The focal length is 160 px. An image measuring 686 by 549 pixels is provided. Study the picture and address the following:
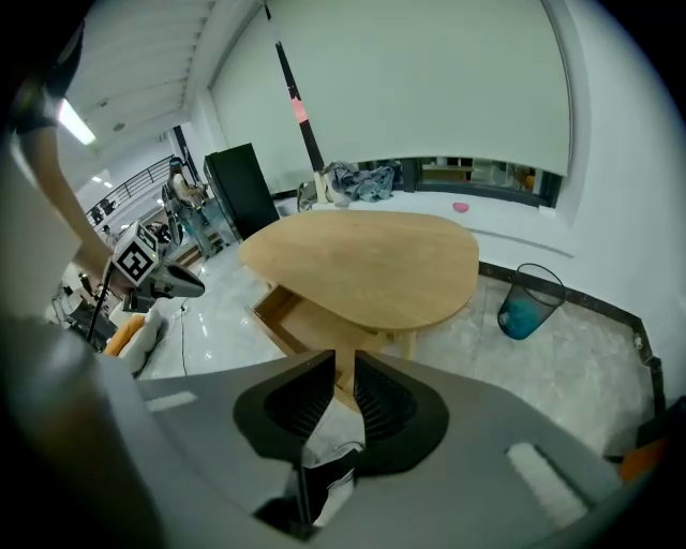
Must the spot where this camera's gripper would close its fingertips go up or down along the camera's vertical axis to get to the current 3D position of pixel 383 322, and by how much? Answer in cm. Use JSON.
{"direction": "down", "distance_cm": 3.3}

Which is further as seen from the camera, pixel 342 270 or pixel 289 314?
pixel 289 314

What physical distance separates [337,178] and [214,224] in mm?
2324

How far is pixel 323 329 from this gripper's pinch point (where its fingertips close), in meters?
0.312

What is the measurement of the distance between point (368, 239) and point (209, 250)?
2708mm

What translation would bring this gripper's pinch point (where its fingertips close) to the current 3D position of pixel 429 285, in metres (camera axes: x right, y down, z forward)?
(0.171, -0.023, 0.182)

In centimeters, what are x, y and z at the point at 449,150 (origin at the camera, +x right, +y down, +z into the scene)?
(56.3, -63.6, 64.9)

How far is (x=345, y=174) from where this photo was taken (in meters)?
0.916

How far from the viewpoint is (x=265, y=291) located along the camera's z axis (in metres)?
1.144

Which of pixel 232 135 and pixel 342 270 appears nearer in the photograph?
pixel 342 270

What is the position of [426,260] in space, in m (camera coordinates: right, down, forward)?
(0.189, -0.023, 0.347)

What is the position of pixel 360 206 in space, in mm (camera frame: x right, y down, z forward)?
(106, -404, 981)

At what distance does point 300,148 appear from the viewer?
122.7 centimetres

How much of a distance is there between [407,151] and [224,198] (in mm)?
1335

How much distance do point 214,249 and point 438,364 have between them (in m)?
2.986

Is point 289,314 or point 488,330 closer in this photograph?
point 289,314

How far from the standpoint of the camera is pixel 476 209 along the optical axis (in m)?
0.637

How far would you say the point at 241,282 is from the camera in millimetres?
1312

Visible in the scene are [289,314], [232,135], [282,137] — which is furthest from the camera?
[232,135]

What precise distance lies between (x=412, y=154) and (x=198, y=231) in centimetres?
279.9

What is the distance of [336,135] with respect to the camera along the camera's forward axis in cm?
101.4

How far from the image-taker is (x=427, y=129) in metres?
0.647

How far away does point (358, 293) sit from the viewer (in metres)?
0.316

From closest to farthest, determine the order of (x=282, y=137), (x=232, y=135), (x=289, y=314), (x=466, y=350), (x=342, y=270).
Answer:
(x=342, y=270) → (x=289, y=314) → (x=466, y=350) → (x=282, y=137) → (x=232, y=135)

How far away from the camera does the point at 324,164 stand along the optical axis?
1.307 metres

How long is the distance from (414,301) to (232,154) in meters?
1.506

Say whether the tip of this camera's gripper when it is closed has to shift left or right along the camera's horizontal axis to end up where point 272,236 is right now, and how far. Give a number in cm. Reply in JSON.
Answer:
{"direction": "left", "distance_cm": 32.5}
